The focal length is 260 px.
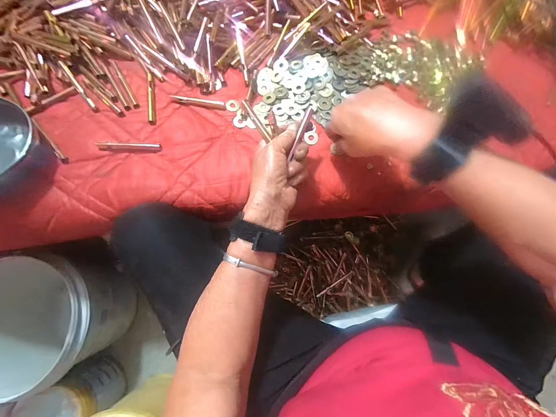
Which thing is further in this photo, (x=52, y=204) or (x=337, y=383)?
(x=52, y=204)

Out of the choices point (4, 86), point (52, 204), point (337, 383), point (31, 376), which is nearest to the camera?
point (337, 383)

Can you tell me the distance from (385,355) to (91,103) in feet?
1.80

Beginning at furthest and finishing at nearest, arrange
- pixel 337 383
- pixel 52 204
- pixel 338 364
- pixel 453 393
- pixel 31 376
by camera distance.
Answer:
pixel 31 376, pixel 52 204, pixel 338 364, pixel 337 383, pixel 453 393

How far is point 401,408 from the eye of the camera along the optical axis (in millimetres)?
225

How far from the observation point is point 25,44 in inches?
15.57

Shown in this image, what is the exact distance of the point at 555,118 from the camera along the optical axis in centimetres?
42.4

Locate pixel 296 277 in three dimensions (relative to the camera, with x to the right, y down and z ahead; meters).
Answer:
(0.046, 0.173, 0.645)

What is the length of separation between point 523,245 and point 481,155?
0.298ft

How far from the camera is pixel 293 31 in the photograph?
0.43 meters

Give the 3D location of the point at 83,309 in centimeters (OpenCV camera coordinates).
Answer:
(-39.7, 20.7, 52.3)

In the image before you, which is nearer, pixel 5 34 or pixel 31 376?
pixel 5 34

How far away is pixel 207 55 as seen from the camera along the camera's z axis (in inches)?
16.20

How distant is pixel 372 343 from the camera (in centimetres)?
34.0

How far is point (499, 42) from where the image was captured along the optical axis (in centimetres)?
46.0

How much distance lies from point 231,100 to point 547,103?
1.729ft

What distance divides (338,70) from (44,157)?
1.489 feet

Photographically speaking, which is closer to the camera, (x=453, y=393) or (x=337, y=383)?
(x=453, y=393)

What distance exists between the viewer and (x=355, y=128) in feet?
0.92

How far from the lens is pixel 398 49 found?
443 millimetres

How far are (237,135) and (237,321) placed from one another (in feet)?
0.88

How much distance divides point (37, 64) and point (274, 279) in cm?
61.9

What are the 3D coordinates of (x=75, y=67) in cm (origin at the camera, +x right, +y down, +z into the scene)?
(-31.9, -22.1, 40.3)
